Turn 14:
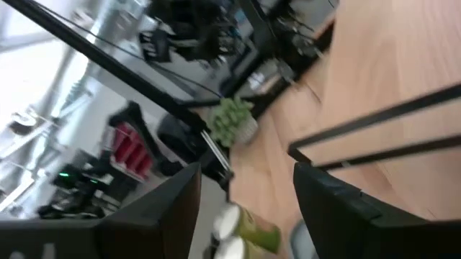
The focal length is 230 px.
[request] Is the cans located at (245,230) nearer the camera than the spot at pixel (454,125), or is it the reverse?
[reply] The spot at pixel (454,125)
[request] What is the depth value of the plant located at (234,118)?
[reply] 66.2 cm
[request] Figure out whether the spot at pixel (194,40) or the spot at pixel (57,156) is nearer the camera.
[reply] The spot at pixel (194,40)
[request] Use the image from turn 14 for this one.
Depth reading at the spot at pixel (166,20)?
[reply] 43.1 cm
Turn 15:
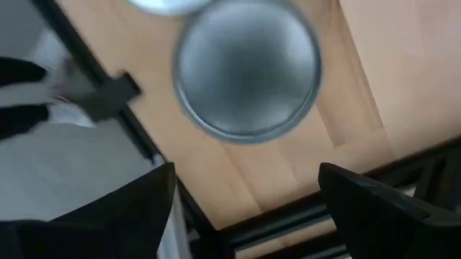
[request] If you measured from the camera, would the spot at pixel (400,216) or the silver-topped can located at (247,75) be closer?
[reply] The spot at pixel (400,216)
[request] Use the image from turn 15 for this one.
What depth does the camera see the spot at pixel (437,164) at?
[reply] 19.4 cm
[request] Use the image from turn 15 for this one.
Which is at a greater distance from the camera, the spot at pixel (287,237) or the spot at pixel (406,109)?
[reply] The spot at pixel (287,237)
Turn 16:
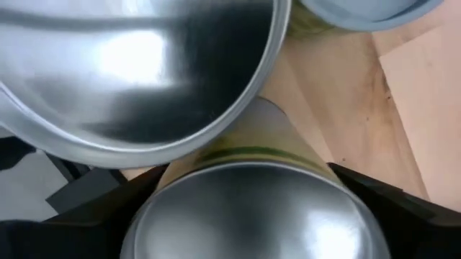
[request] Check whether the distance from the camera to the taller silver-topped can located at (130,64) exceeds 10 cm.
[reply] No
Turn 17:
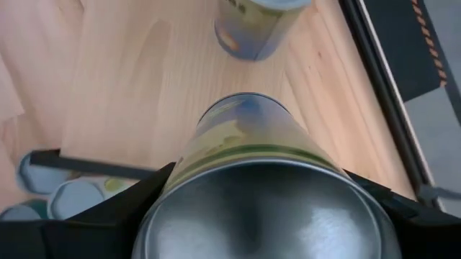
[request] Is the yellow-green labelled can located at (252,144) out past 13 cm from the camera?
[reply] No
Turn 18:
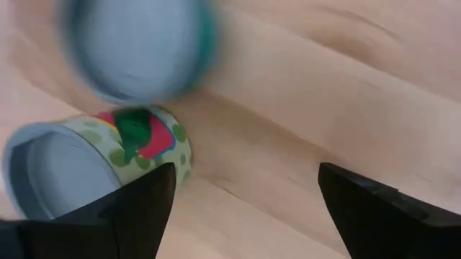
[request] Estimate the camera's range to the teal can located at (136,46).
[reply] 10.1 cm
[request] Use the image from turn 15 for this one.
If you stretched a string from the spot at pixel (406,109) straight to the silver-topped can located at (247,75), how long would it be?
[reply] 17.3 cm
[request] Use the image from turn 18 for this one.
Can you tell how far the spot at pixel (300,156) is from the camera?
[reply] 12.1 cm
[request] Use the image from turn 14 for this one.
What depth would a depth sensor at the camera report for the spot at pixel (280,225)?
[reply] 42.2 cm
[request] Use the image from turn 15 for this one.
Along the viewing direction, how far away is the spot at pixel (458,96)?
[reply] 19.1 cm
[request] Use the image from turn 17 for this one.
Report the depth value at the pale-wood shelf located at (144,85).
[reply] 22.1 cm
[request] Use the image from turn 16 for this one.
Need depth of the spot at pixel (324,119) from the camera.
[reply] 14.3 cm
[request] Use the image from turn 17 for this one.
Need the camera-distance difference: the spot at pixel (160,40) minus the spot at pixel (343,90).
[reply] -16.5 cm
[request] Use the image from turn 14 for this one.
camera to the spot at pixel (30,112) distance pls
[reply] 393.8 cm
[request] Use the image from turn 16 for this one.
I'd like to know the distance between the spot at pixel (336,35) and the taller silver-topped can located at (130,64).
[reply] 12.1 cm
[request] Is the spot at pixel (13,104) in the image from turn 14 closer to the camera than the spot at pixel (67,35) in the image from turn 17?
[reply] No
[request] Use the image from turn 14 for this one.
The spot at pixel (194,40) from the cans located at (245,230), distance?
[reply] 34.2 cm
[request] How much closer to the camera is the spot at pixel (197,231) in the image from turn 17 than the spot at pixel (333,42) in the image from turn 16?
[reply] 6.2 cm
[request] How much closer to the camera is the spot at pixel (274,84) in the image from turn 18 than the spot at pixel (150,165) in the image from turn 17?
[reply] 10.5 cm
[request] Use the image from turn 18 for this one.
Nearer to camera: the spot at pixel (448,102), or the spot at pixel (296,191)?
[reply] The spot at pixel (448,102)
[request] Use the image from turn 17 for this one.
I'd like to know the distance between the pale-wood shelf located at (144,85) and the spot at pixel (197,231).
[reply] 18.3 cm
